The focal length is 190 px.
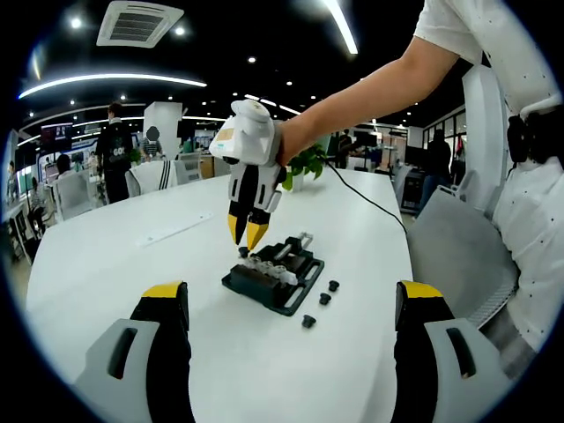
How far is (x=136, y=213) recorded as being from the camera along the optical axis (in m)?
0.560

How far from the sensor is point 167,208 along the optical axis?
25.25 inches

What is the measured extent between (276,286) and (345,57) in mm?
4188

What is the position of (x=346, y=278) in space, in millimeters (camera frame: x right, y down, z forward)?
(109, 135, 316)

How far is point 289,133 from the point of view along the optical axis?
9.47 inches

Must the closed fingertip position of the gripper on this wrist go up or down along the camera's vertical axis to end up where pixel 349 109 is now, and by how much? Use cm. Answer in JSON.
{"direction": "up", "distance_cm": 19.3}

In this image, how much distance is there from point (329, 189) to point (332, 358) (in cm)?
91.7

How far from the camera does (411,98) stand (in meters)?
0.202

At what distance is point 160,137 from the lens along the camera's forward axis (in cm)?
445.1

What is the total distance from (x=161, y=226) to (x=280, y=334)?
485 millimetres

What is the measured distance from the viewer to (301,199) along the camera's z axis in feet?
2.661

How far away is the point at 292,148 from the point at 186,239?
0.364 metres

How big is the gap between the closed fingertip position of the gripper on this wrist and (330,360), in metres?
0.141

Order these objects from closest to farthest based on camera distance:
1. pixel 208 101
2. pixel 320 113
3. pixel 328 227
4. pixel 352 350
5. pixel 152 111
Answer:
pixel 352 350 → pixel 320 113 → pixel 328 227 → pixel 152 111 → pixel 208 101

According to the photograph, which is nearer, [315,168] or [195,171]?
[315,168]

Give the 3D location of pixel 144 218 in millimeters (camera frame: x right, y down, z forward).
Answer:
(-516, 49, 521)

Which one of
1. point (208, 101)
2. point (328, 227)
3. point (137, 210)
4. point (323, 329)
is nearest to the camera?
point (323, 329)

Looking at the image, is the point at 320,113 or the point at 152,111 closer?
the point at 320,113

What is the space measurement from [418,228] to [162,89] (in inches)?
240.98

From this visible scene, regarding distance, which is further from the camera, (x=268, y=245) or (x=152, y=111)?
(x=152, y=111)

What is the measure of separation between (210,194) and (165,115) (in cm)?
571.1

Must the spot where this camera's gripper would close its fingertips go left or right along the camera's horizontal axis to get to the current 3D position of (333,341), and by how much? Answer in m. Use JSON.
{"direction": "right", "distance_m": 0.055}

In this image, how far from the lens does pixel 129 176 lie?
75.5 centimetres

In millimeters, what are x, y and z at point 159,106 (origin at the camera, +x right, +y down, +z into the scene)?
(-4010, -3096, 4194)

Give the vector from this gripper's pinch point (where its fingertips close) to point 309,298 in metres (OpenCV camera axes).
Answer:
(0.031, 0.090, 0.155)

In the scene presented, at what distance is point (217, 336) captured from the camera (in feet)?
0.612

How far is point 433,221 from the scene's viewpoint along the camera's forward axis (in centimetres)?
37.1
